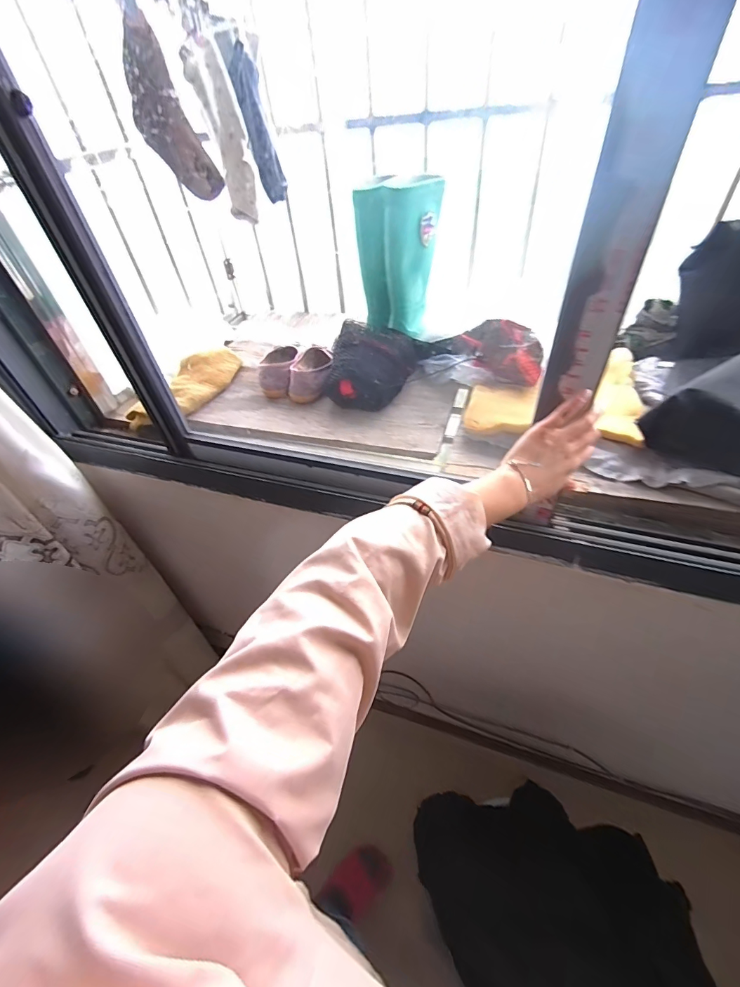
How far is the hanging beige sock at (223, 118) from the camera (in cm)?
66.3
